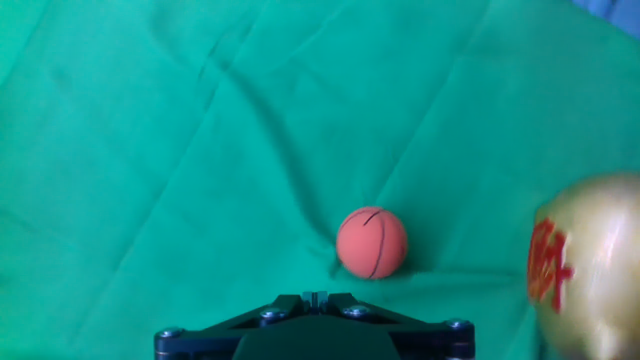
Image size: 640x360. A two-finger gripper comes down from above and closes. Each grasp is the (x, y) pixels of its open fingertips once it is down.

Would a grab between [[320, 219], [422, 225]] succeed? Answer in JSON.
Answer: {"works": true}

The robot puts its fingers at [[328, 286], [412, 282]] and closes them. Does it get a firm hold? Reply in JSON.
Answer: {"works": false, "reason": "slips"}

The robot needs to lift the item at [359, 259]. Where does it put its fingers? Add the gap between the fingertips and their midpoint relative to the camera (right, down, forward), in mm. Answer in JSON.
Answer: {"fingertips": [[332, 266], [409, 214]], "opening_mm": 82, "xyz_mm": [42, 57, 396]}

